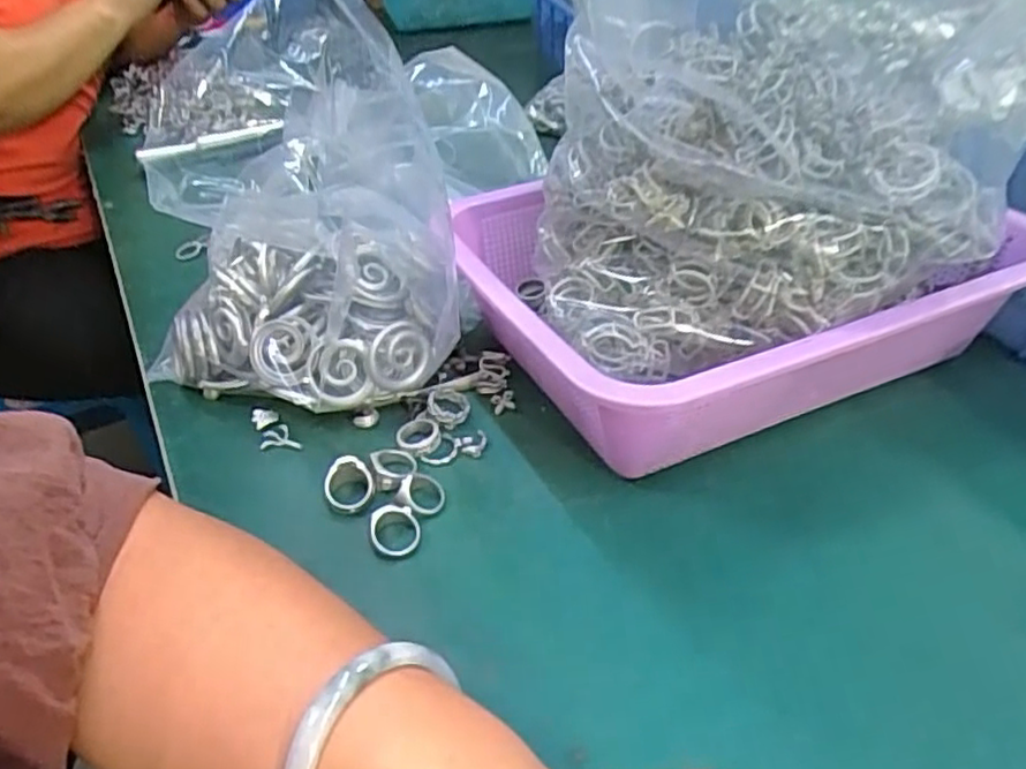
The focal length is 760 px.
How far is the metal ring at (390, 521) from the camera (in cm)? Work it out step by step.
Opposite edges: (394, 503), (394, 559)
Physical size ≈ 2.6 cm
Apparent size = 559 - 503 = 56 px
Distance = focal length × physical size / apparent size = 760 × 2.6 / 56 = 35.3 cm
